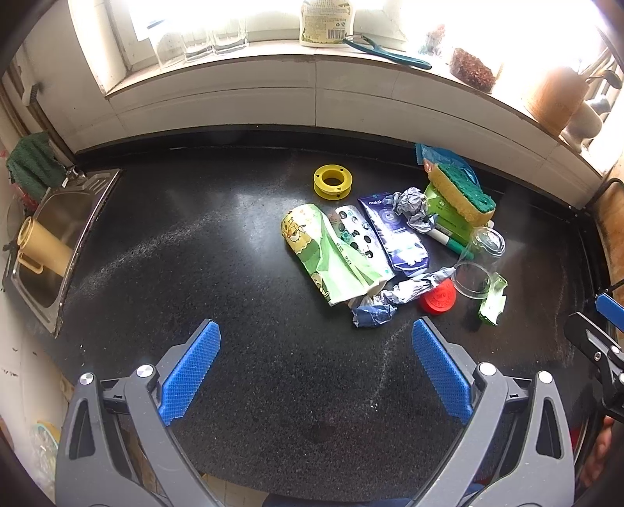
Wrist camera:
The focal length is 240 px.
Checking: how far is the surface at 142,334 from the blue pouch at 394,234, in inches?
14.2 inches
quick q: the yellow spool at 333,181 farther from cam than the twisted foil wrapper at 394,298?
yes
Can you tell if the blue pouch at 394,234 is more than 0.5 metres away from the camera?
no
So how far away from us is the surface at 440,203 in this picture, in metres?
0.287 metres
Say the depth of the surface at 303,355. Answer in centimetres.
24.7 centimetres
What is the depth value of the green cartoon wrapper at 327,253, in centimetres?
25.3 centimetres
